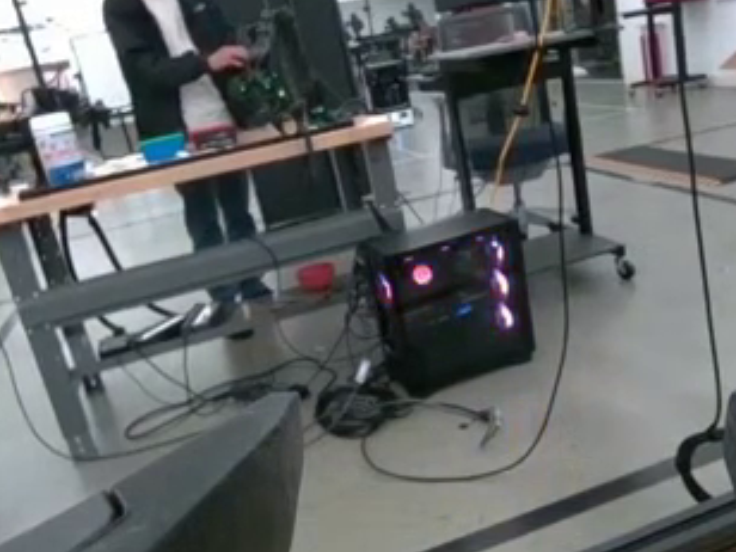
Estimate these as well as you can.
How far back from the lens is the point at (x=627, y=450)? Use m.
Approx. 1.647 m.
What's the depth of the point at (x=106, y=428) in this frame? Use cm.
Approx. 225.6 cm.
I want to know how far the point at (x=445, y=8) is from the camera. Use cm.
Approx. 235.9 cm.
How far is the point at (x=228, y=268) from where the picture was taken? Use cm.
Approx. 195.9 cm.
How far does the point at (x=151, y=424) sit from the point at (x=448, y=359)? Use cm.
Approx. 84.9 cm.
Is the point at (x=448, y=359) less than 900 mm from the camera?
No.
